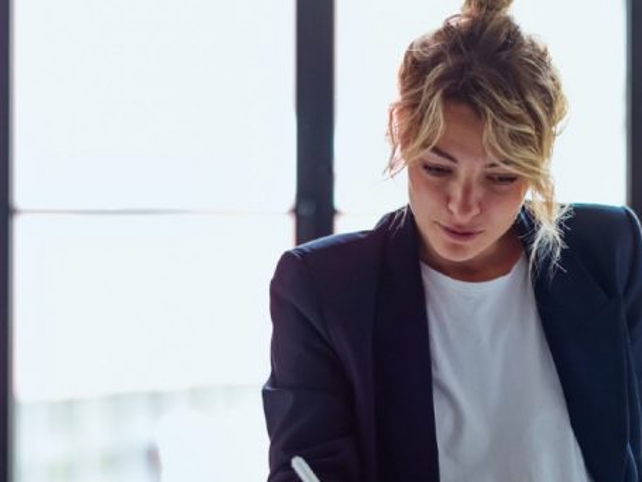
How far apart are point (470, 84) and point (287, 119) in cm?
115

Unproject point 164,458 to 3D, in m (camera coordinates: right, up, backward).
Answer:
(-0.31, -0.43, -2.83)

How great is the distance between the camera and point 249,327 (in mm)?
2821

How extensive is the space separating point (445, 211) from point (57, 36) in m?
1.41

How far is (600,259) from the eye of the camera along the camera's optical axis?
1792 mm

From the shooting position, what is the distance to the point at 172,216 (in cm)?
284

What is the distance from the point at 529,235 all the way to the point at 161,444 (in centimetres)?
124

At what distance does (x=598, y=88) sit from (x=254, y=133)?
684 millimetres

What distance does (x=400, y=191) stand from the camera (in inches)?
110

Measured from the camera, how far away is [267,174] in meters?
2.82

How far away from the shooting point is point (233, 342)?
2.82m

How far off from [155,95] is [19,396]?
655 mm

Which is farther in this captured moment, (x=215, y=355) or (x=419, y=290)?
(x=215, y=355)

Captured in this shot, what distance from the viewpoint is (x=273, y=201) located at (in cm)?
282

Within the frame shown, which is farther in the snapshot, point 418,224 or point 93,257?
point 93,257

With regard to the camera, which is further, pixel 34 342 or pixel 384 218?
pixel 34 342

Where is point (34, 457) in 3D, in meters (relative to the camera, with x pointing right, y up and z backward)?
(-0.56, -0.43, -2.88)

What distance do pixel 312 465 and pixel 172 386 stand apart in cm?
125

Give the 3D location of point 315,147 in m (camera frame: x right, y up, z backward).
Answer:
(-0.01, 0.18, -2.79)

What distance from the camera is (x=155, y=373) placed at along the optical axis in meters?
2.84

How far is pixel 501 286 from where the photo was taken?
1763 mm
